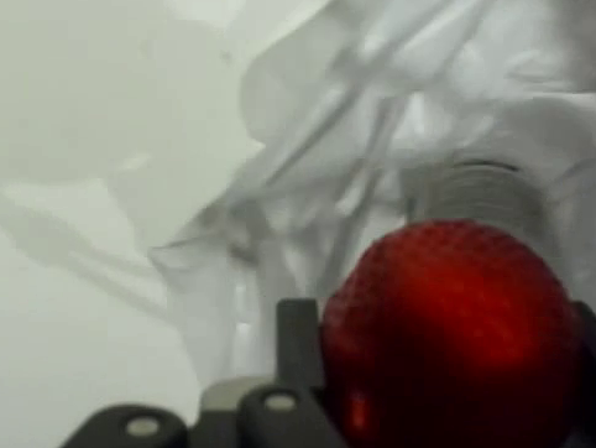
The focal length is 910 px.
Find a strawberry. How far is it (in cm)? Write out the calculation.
Location: (449, 322)
Opposite edges: (341, 286), (569, 428)
Span in pixels = √((569 - 341)² + (428 - 286)²) = 269 px
Actual span ≈ 4.3 cm
Distance from the camera = focal length · actual span / span in pixels = 910 · 4.3 / 269 = 14.5 cm
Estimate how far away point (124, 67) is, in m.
0.308
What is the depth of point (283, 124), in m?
0.305
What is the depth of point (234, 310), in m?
0.245
